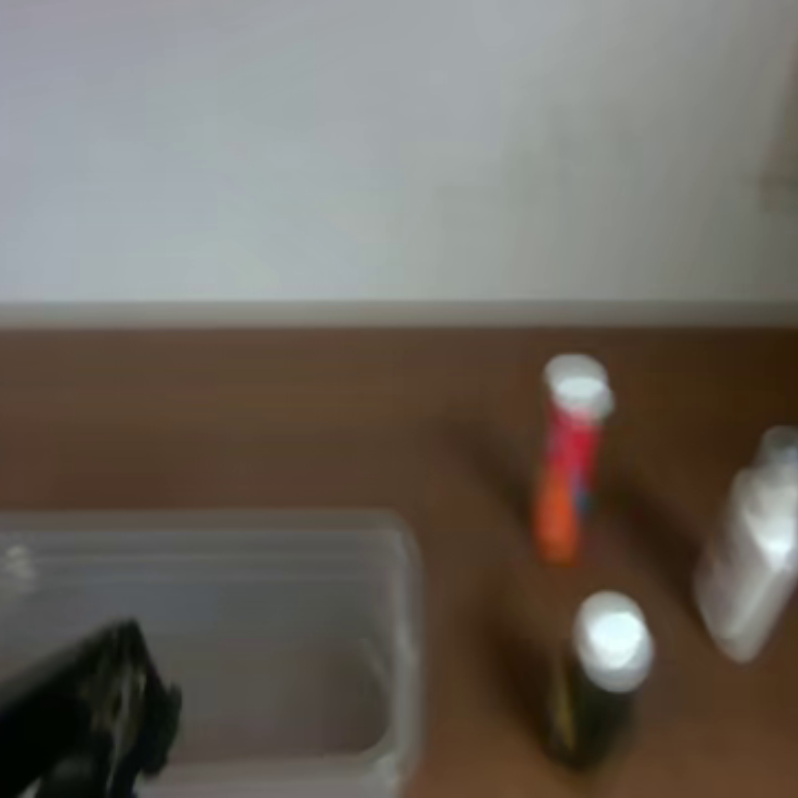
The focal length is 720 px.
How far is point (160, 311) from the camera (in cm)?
66.5
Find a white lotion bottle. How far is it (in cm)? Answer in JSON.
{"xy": [754, 564], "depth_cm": 39.3}
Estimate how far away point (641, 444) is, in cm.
57.6
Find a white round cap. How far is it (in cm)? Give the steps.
Pixel: (612, 632)
Edge pixels: (575, 641), (650, 641)
Size in the image = 650 - 575 = 75 px
True size: about 3.4 cm
Distance from the camera = focal length * true size / size in the image = 720 * 3.4 / 75 = 32.6 cm
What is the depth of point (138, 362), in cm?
60.9
